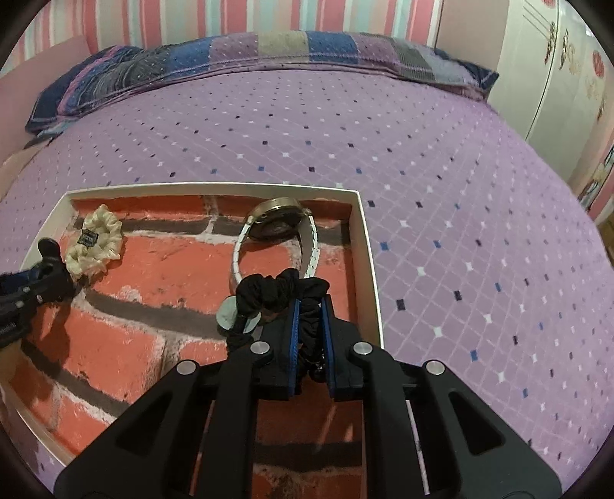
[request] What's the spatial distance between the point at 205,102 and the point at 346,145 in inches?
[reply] Looks like 13 in.
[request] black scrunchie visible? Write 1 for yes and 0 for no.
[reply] 1
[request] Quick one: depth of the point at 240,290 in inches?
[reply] Maybe 4 in.
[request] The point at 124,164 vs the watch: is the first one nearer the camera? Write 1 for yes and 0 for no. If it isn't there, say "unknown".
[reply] 0
